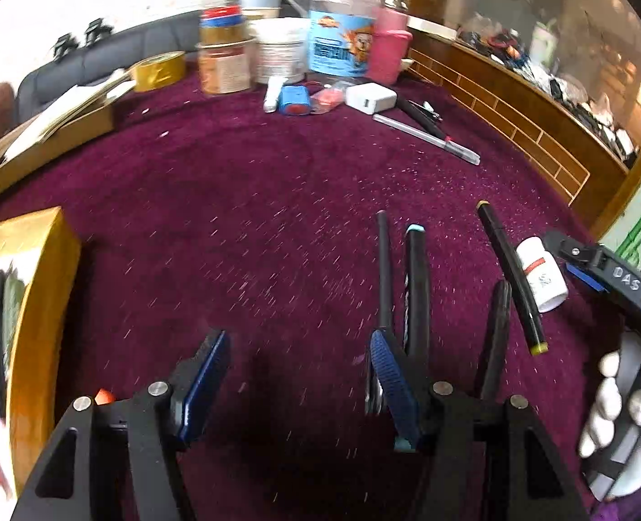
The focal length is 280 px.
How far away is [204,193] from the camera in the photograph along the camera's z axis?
0.208 meters

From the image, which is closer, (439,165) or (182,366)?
(182,366)

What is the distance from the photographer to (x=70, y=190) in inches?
7.74

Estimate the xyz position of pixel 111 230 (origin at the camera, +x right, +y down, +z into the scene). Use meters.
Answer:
(-0.164, -0.024, 0.175)

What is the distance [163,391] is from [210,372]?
0.81 inches

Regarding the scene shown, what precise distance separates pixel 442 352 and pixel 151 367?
170 millimetres

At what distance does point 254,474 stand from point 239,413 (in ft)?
0.109

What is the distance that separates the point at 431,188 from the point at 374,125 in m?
0.119

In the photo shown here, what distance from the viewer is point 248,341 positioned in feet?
0.475

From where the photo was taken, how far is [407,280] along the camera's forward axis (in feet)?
0.570

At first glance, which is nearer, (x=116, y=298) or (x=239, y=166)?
(x=116, y=298)

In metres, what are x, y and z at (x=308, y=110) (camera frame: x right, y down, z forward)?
(-0.012, -0.179, 0.300)

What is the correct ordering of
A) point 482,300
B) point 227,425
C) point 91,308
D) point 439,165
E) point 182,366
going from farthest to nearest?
point 439,165 → point 482,300 → point 91,308 → point 227,425 → point 182,366

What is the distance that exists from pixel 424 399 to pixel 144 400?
0.272ft

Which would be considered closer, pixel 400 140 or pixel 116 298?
pixel 116 298

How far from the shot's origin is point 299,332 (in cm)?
15.1

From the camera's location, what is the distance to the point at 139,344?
131 millimetres

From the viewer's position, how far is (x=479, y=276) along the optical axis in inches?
7.54

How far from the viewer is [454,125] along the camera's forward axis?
34.3cm

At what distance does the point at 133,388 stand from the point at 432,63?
53.42 inches

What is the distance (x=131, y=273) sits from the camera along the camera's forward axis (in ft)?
0.516

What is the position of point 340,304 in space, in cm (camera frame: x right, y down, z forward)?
(1.2, 2.6, 16.5)

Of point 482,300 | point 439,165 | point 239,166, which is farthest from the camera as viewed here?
point 439,165
